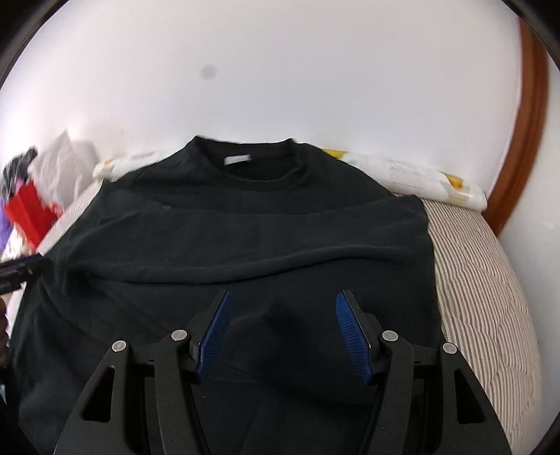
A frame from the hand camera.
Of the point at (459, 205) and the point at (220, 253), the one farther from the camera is the point at (459, 205).
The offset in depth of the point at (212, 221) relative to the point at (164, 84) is -5 centimetres.
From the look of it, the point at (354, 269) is 20 centimetres from the camera.
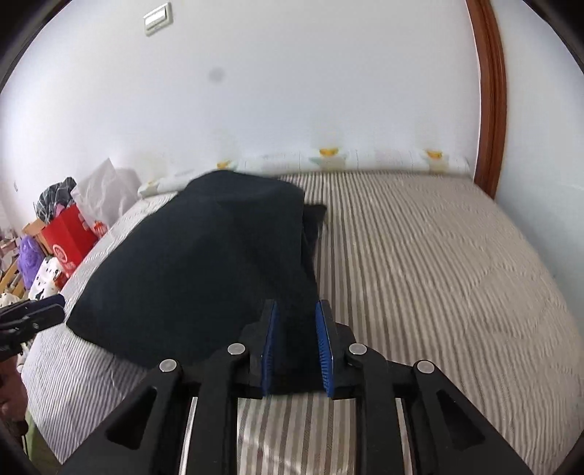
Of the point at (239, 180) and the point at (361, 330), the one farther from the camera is the point at (239, 180).
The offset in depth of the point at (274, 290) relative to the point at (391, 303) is -5 centimetres.
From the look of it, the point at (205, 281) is 15 centimetres from the camera.
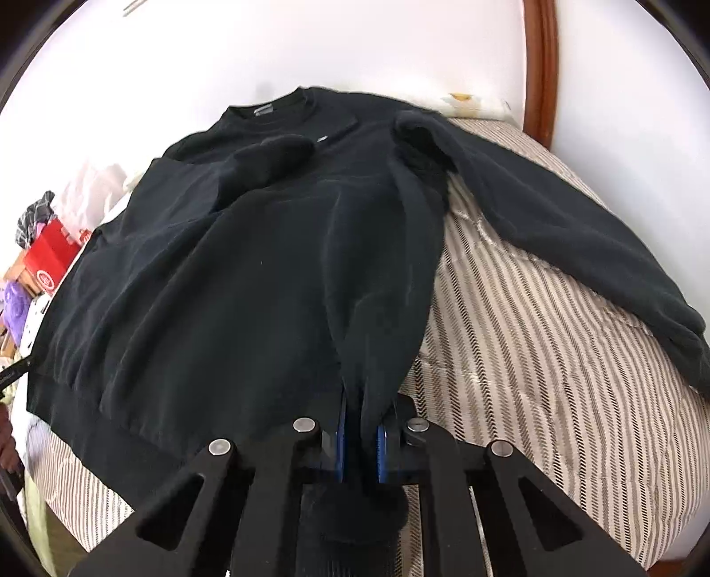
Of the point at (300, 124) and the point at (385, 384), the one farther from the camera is the point at (300, 124).
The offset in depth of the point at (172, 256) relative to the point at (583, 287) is 5 centimetres.
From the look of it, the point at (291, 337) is 15 centimetres from the camera.
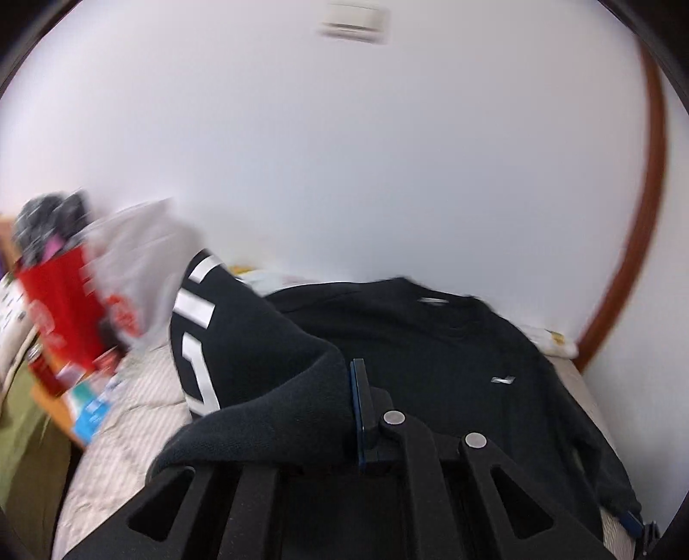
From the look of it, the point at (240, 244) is 48 centimetres from the camera.
